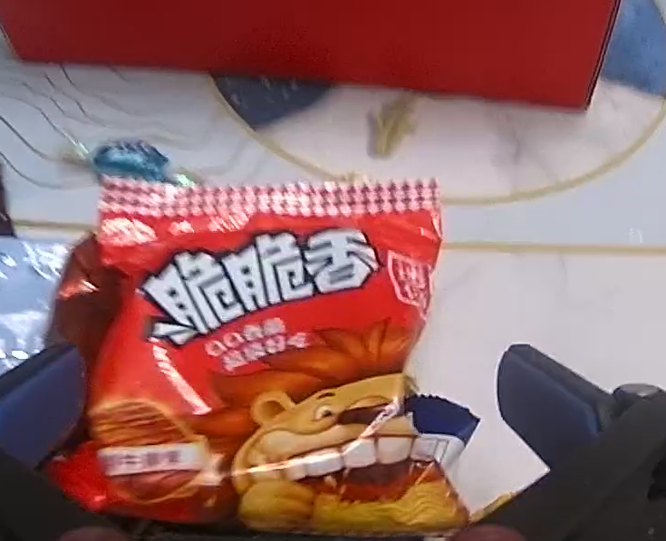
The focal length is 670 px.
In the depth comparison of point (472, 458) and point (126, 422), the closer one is point (126, 422).
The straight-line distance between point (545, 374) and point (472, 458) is 10.9cm.
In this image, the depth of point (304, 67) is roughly 28.6cm.
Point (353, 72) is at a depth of 28.4cm.
